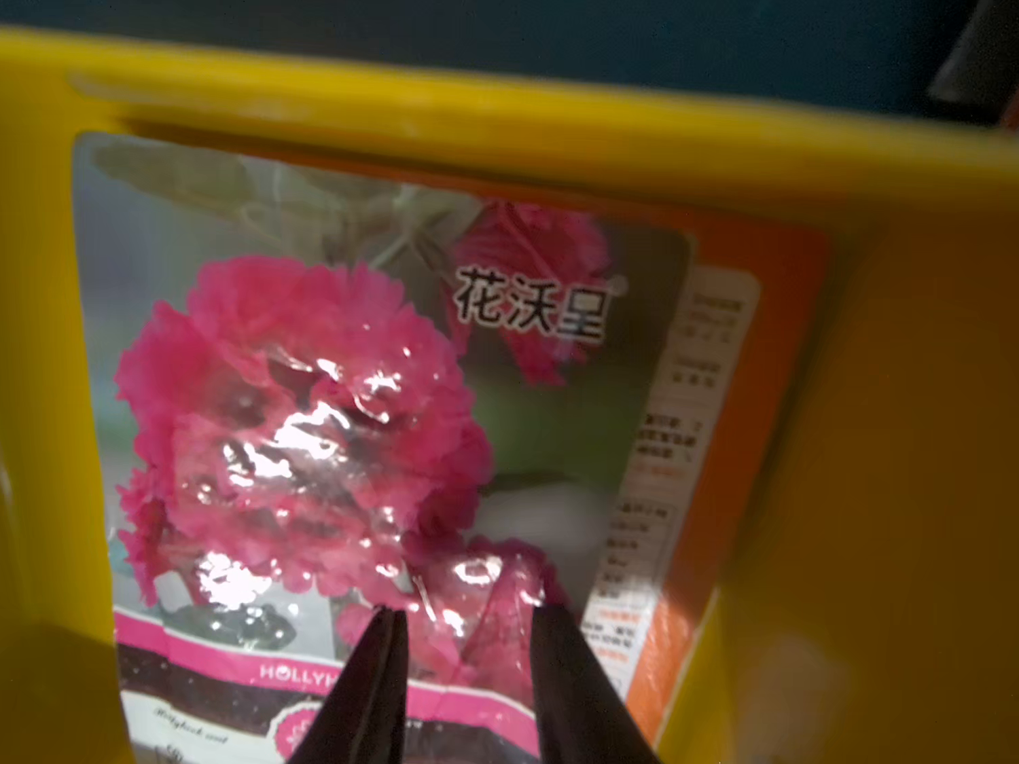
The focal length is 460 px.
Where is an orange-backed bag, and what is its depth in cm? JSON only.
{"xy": [721, 417], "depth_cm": 8.9}
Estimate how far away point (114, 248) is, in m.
0.09
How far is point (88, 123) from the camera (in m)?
0.10
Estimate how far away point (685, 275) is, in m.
0.08
